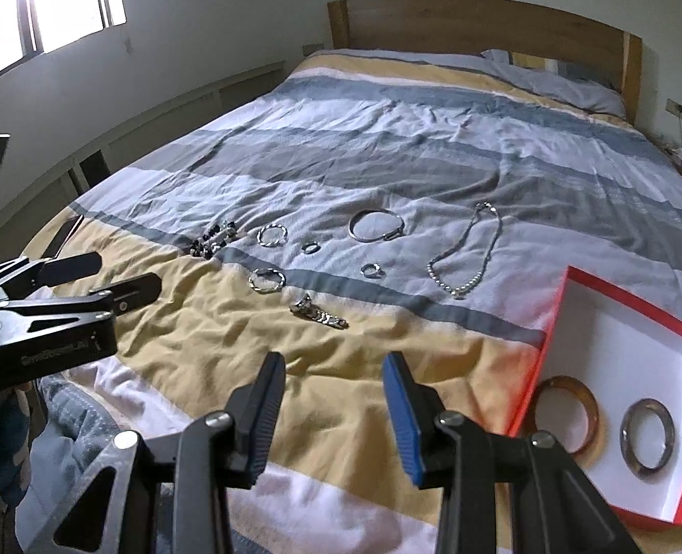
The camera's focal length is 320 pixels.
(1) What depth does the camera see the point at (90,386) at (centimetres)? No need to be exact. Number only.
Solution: 25
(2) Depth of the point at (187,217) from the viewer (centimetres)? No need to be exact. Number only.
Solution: 46
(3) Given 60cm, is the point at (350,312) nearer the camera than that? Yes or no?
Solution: Yes
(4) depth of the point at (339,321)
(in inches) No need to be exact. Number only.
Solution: 11
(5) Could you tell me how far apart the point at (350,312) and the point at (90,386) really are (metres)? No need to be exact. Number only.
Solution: 0.30
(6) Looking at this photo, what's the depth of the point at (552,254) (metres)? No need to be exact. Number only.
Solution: 0.32
